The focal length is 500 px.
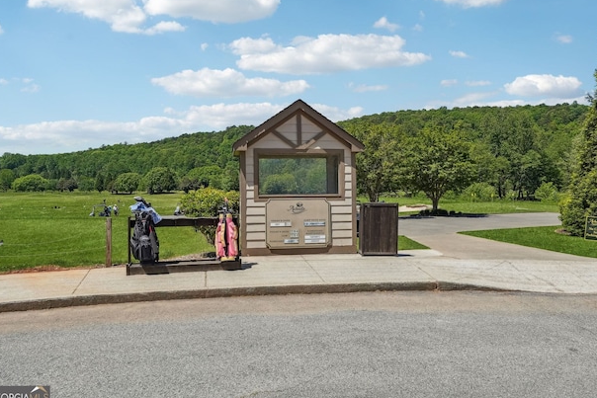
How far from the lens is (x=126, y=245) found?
18.0m

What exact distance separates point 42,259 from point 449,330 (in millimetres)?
9830

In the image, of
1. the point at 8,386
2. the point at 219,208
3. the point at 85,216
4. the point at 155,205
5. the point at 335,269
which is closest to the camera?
the point at 8,386

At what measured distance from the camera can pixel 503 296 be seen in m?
8.63

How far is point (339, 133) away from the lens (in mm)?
11958

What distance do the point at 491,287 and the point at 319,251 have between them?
4.25m

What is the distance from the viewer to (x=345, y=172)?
1213 cm

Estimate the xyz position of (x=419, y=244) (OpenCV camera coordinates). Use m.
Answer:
(3.80, 1.43, 15.75)

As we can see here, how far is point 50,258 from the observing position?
12.7m

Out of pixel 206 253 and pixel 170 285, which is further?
pixel 206 253

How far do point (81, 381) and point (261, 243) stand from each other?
7.22 metres

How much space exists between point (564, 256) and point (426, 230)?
892 cm

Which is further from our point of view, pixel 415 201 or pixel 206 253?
pixel 415 201

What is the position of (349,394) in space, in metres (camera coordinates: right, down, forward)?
(0.45, 1.74, 4.48)

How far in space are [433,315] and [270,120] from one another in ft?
20.5

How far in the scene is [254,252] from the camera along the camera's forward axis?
11800mm

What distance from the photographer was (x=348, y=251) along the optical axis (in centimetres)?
1218

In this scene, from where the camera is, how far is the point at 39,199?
65.2m

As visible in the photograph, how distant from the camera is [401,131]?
34.4 m

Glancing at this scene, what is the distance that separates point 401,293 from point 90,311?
5.00 m

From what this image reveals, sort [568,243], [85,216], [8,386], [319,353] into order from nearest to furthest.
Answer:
[8,386]
[319,353]
[568,243]
[85,216]

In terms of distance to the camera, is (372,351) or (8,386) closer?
(8,386)

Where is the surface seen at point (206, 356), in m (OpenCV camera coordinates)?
(-1.00, 1.70, 5.45)
